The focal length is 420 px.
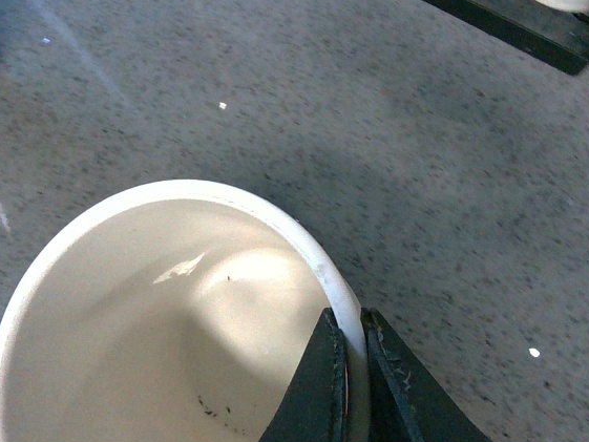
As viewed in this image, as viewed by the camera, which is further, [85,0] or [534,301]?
[85,0]

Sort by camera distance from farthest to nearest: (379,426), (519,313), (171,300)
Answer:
(519,313), (171,300), (379,426)

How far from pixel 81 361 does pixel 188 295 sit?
0.046m

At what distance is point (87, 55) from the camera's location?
25.4 centimetres

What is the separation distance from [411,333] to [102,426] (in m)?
0.132

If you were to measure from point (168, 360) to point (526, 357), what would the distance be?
15.5 centimetres

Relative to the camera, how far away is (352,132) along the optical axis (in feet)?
0.739

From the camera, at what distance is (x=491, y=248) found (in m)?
0.201

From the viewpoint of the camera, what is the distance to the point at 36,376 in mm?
109

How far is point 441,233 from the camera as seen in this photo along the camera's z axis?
0.206 m

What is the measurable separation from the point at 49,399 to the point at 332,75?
7.91 inches

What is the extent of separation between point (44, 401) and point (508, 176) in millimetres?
215

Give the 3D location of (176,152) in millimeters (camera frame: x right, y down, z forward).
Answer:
(-64, -37, 229)

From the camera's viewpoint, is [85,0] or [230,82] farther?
[85,0]

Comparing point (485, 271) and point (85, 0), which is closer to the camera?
point (485, 271)

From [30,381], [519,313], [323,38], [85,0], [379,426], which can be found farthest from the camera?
[85,0]

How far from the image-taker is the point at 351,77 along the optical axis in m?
0.236

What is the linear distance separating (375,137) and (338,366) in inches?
6.60

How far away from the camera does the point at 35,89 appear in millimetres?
248

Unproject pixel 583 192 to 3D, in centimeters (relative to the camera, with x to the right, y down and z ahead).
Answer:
(14.5, -1.4, 20.6)

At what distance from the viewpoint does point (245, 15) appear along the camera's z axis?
253mm

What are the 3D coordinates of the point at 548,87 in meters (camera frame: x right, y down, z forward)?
(0.139, -0.073, 0.225)

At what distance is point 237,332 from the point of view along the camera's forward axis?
0.165 meters
